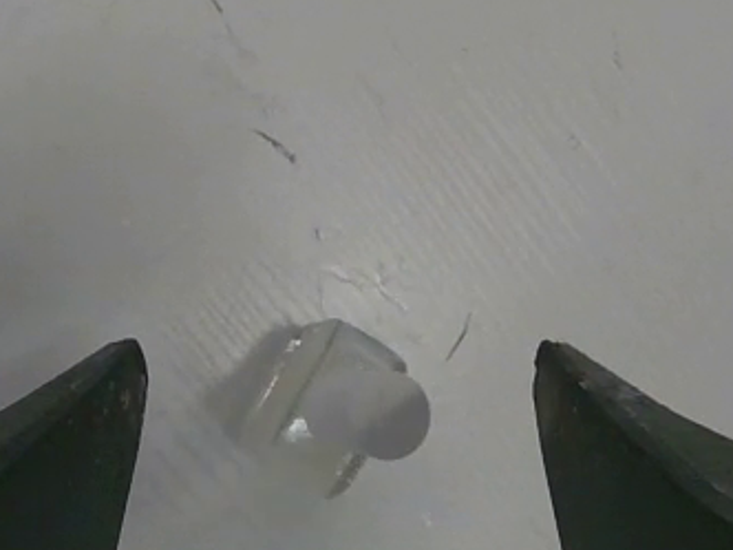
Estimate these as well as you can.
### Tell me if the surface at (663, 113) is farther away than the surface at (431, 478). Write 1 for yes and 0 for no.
1

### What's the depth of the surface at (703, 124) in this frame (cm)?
Roughly 25.8 cm.

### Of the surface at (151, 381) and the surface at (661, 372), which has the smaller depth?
Going with the surface at (151, 381).

